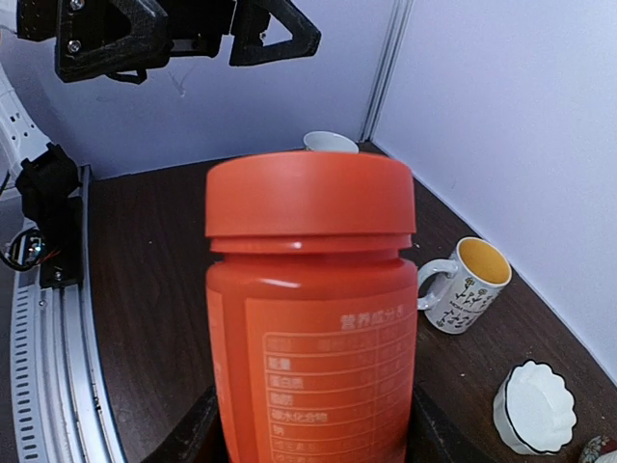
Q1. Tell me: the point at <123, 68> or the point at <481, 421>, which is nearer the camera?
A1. point at <123, 68>

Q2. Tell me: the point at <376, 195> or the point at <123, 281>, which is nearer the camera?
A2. point at <376, 195>

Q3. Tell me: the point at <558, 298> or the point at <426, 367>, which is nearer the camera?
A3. point at <426, 367>

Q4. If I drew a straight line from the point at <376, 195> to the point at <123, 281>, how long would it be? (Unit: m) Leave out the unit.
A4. 0.438

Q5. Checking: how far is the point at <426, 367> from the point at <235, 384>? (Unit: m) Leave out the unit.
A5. 0.397

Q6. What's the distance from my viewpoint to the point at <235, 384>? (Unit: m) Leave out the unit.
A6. 0.060

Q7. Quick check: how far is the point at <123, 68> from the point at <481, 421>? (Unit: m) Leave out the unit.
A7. 0.485

